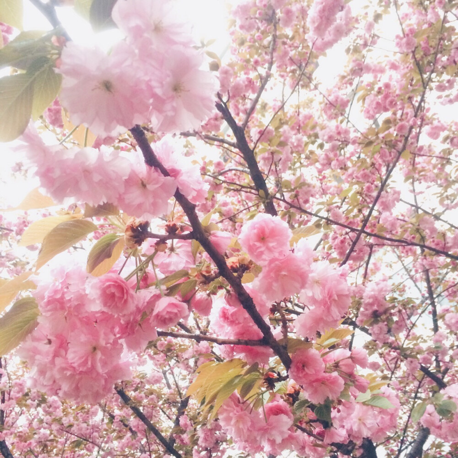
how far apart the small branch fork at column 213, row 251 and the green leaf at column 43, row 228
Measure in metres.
roughly 0.108 metres
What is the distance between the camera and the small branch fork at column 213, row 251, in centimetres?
It's roughly 28.1 centimetres from the lens.
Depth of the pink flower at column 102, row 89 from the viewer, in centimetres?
That's 20.5 centimetres.
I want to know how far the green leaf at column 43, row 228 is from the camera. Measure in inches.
11.0 inches.
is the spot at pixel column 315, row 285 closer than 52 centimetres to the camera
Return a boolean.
true
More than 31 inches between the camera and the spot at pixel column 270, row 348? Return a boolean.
false
